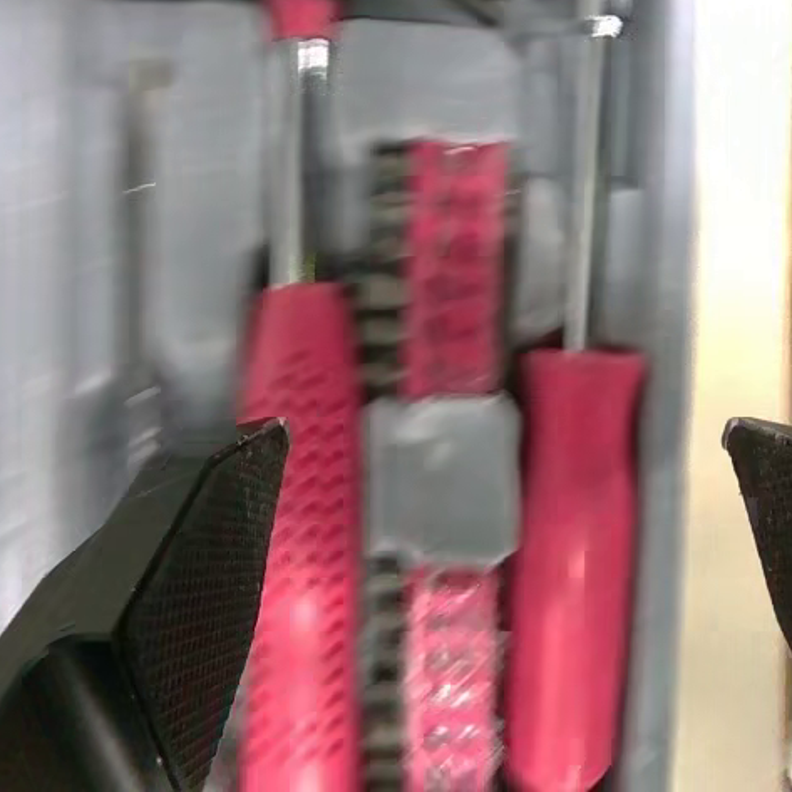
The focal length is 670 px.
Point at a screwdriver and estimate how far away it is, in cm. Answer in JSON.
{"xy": [571, 581], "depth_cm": 12.4}
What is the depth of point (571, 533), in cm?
12.4
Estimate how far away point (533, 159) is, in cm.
12.7
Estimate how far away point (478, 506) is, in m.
0.13
